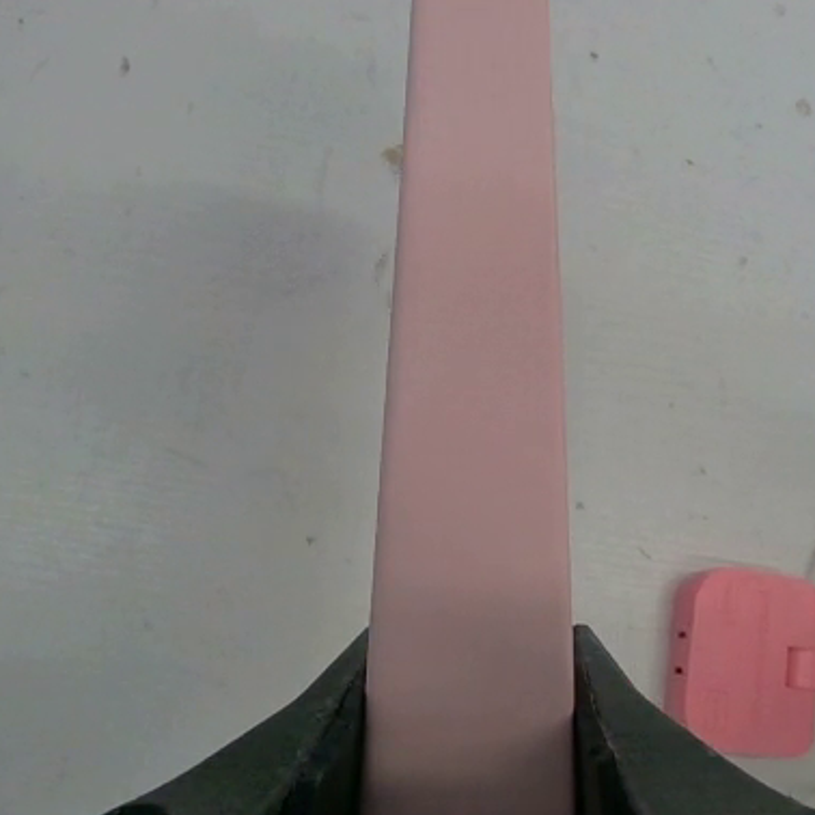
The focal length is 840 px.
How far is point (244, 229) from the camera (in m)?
0.283
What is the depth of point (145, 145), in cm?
27.7
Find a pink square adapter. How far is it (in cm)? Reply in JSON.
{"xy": [747, 671], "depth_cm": 29.7}
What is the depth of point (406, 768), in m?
0.102
